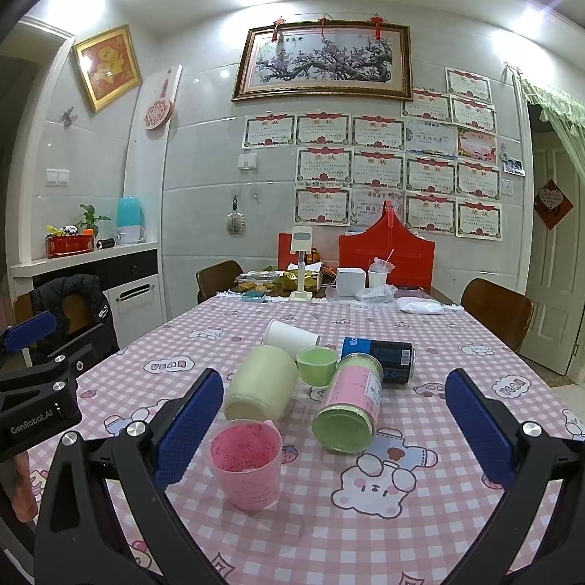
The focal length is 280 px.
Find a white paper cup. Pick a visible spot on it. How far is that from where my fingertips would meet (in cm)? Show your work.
Where the fingertips would meet: at (335, 369), depth ~ 12.9 cm
White paper cup: at (282, 336), depth ~ 46.3 cm
Ahead = object depth - fingertip depth = 46.3 - 12.9 = 33.4 cm
Right of the fingertips ~ -8.7 cm
Down from the fingertips ~ 3.7 cm
Distance = sqrt(ahead**2 + right**2 + down**2) = sqrt(33.4**2 + (-8.7)**2 + 3.7**2) = 34.7 cm
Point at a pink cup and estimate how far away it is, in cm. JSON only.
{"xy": [245, 447], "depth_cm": 22.7}
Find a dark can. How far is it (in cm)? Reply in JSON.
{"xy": [395, 356], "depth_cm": 40.2}
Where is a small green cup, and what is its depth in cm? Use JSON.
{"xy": [317, 362], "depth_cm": 40.5}
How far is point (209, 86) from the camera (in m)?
1.19
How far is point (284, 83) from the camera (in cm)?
117.1
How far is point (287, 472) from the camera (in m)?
0.24
